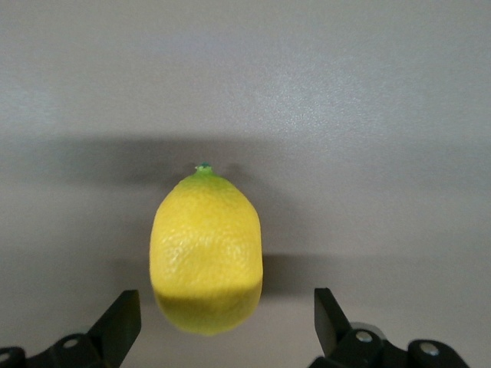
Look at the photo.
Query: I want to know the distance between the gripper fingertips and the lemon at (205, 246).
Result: ~0.041 metres
